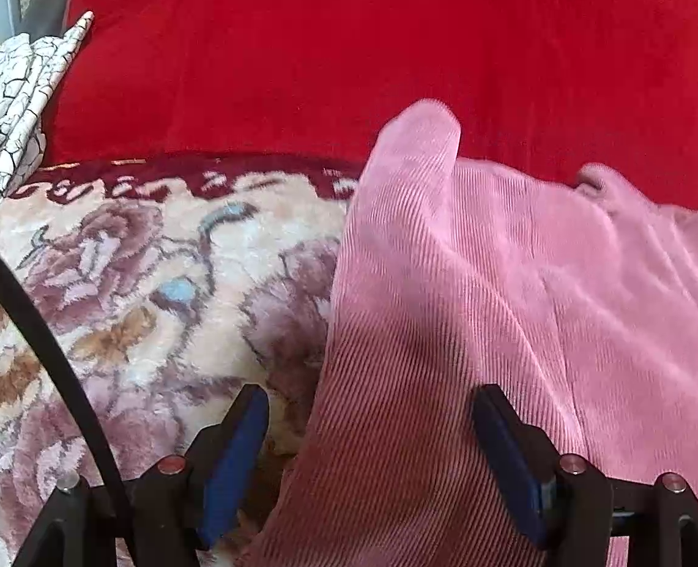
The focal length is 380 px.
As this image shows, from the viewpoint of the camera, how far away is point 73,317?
186 mm

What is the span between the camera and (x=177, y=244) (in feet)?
0.733

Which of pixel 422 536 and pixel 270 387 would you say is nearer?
pixel 422 536

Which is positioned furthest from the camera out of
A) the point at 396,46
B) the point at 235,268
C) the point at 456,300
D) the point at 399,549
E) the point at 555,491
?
the point at 396,46

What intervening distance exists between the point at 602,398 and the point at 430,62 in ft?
1.069

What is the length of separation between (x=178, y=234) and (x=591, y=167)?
1.076ft

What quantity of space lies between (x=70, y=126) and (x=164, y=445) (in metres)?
0.472

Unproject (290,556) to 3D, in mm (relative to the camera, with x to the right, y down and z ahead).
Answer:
(-18, 78, 87)

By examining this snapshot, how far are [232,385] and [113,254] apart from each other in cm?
15.2

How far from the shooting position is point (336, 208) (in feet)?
0.804

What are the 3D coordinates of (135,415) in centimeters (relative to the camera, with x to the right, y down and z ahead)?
(-9.4, 5.6, 13.8)

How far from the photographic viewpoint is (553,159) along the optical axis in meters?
0.306

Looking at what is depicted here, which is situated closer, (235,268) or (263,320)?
(263,320)

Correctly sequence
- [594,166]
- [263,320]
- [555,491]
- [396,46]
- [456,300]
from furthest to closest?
[396,46]
[594,166]
[263,320]
[456,300]
[555,491]

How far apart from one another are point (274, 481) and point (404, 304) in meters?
0.083

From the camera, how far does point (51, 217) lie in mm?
272

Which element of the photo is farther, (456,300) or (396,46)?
(396,46)

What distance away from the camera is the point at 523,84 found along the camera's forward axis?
0.984 feet

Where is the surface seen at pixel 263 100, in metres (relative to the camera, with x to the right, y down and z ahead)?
(-0.085, -0.180, 0.333)

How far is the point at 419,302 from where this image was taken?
12.6 centimetres

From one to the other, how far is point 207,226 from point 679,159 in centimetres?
46.2

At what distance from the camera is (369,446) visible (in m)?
0.104

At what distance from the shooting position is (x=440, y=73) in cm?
31.0
